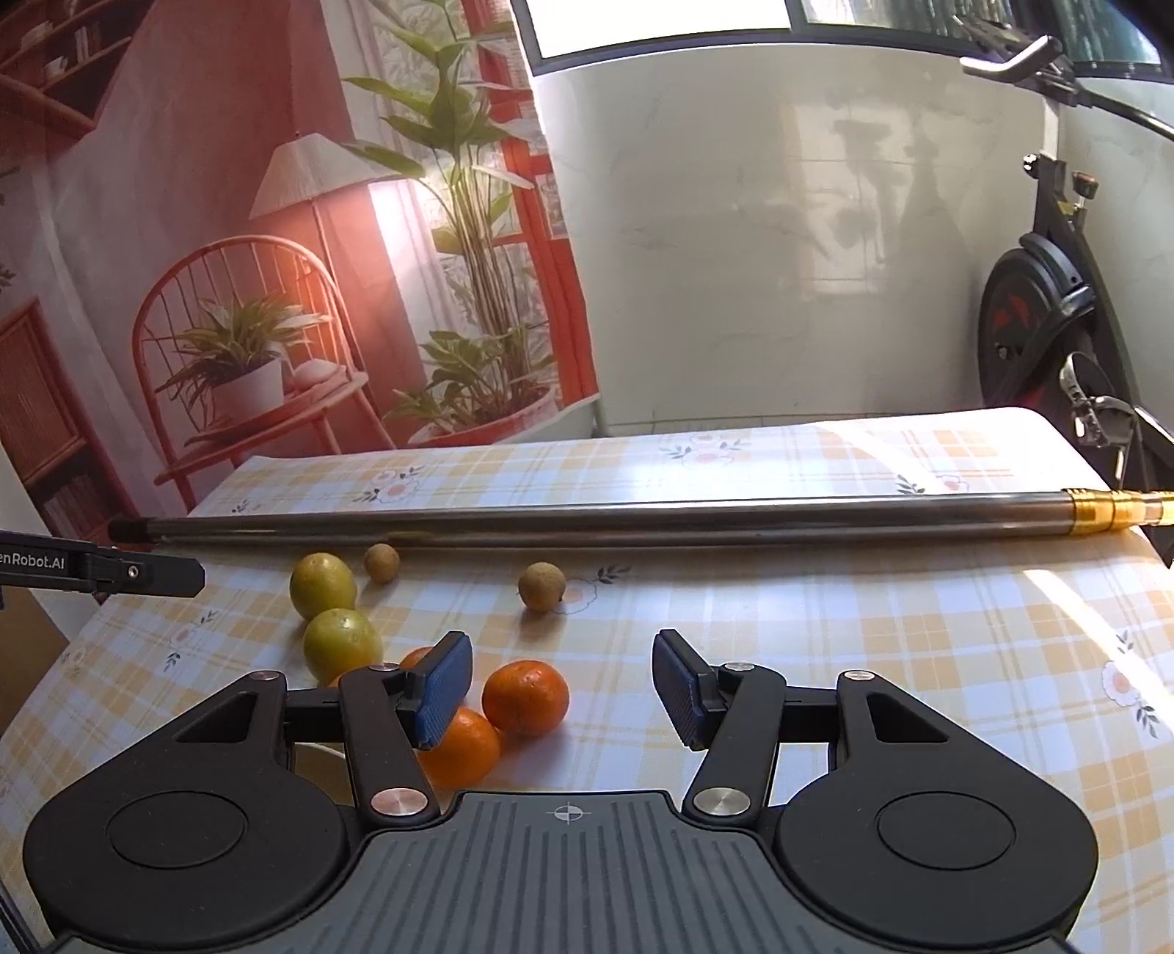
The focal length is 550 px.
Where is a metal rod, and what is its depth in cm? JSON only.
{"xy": [870, 518], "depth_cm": 28.1}
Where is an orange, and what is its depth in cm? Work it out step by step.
Location: (527, 697)
Edges: (482, 691), (569, 704)
Apparent size = sqrt((569 - 482)**2 + (704 - 691)**2) = 88 px
Physical size ~ 4.0 cm
Distance = focal length * physical size / apparent size = 550 * 4.0 / 88 = 25.0 cm
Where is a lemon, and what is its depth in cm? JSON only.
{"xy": [323, 584], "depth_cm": 32.7}
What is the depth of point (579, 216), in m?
1.179
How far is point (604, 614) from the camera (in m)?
0.304
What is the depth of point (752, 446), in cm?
41.5
